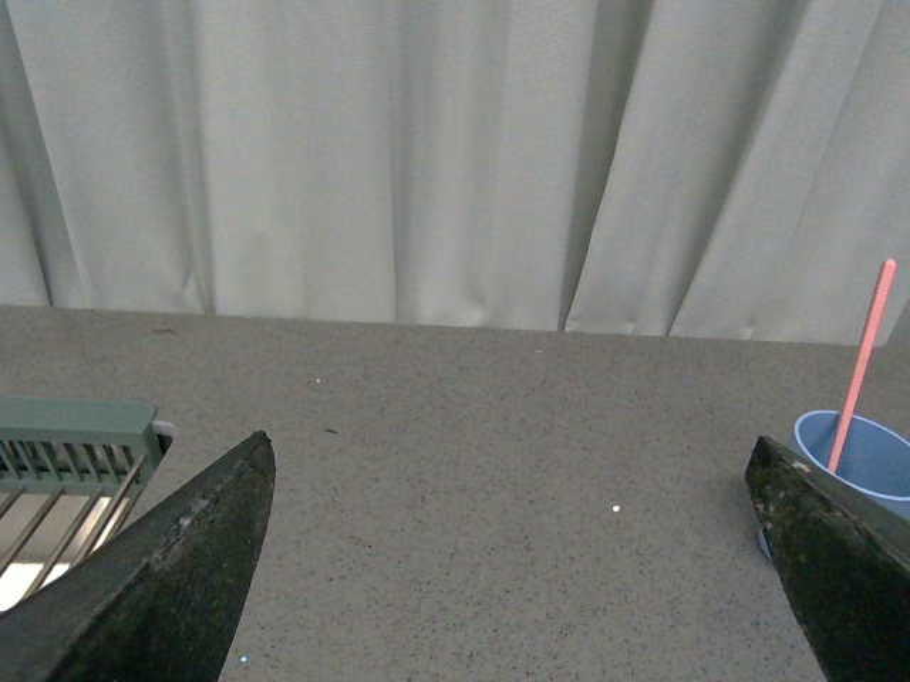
The pink chopstick is positioned to the gripper's right.
The pink chopstick has a depth from the camera of 348 millimeters.
